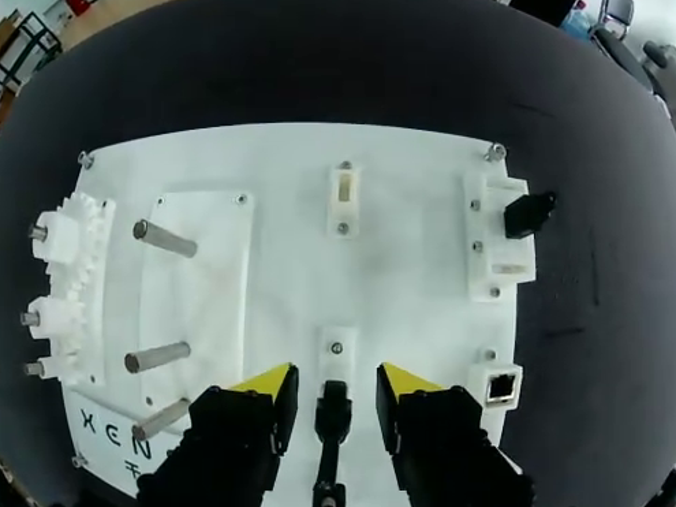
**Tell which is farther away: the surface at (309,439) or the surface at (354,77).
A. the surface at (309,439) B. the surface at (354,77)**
B

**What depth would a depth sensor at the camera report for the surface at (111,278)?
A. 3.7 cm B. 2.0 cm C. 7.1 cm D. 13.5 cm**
D

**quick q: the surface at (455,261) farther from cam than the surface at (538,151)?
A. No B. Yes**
A

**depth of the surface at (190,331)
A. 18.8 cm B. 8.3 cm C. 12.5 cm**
C

